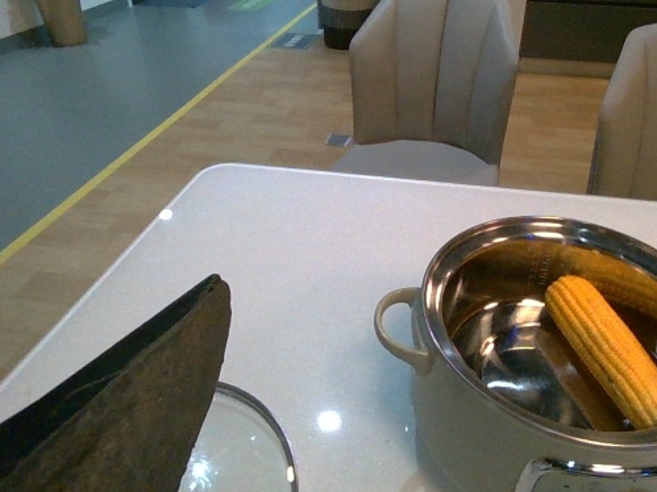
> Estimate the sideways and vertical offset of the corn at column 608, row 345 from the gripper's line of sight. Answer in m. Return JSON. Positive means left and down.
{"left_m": -0.166, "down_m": 0.259}
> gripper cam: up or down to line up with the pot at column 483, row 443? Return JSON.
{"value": "down"}
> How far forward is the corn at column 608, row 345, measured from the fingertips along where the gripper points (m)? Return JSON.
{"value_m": 0.232}
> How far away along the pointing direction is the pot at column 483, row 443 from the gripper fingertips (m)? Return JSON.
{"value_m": 0.140}
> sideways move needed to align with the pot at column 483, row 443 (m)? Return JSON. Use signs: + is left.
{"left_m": -0.049}
